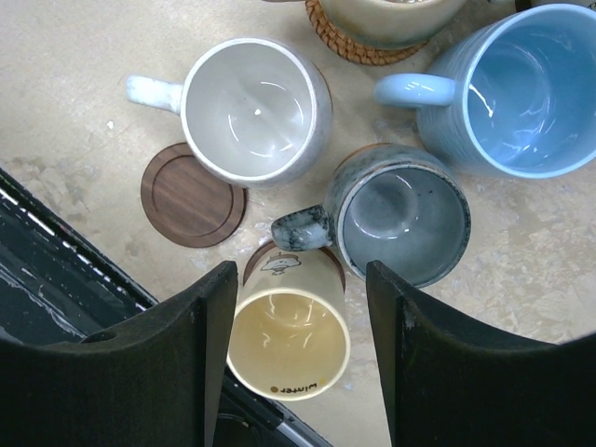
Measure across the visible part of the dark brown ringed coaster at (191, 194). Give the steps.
Physical span ≈ 8.9 cm
Edge pixels: (146, 168), (232, 234)
Span in pixels = sqrt((232 - 146)^2 + (234 - 168)^2) = 108 px
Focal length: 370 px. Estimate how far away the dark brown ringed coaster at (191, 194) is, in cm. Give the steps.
Depth = focal length * physical span / span in pixels = 370 * 8.9 / 108 = 30.5 cm
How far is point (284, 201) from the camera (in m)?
0.311
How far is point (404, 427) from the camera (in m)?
0.094
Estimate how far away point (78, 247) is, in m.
0.327
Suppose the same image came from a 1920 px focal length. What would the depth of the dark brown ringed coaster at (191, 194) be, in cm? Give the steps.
Depth = focal length * physical span / span in pixels = 1920 * 8.9 / 108 = 158.2 cm
